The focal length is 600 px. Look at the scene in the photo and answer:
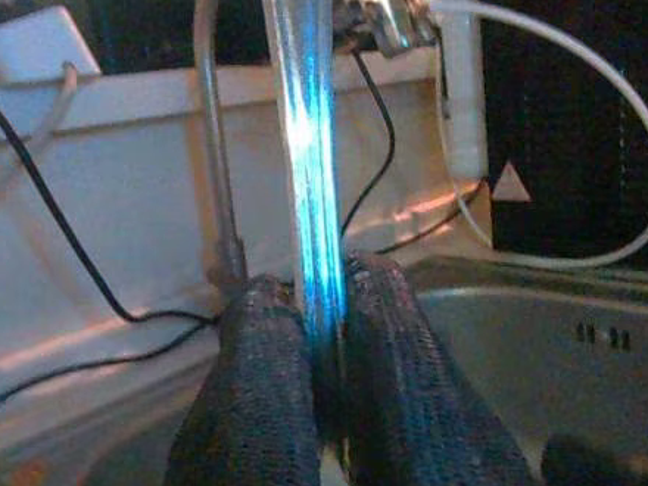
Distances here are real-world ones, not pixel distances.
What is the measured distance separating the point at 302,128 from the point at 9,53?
37.8 centimetres

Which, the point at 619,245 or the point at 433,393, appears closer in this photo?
the point at 433,393

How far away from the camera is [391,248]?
2.471 ft

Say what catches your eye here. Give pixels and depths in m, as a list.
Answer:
- thin bright metal utensil handle [304,127]: 0.094 m

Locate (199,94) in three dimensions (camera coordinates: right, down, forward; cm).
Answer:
(-10.7, -12.6, 50.9)

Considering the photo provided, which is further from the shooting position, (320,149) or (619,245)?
(619,245)

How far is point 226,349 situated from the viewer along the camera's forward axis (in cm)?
7.8

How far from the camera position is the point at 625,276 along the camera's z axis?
590 millimetres

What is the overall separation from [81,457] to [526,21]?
1.454 feet

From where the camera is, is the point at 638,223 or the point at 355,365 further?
the point at 638,223

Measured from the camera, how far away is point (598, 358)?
1.832ft

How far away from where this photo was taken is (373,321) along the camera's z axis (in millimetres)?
81

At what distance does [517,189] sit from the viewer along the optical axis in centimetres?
65.5

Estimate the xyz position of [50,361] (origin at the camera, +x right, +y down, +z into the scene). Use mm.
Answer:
(-220, 96, 460)

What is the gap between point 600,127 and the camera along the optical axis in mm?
578

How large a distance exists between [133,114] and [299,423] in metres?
0.45

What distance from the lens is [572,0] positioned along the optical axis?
565 mm

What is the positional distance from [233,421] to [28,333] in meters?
0.45
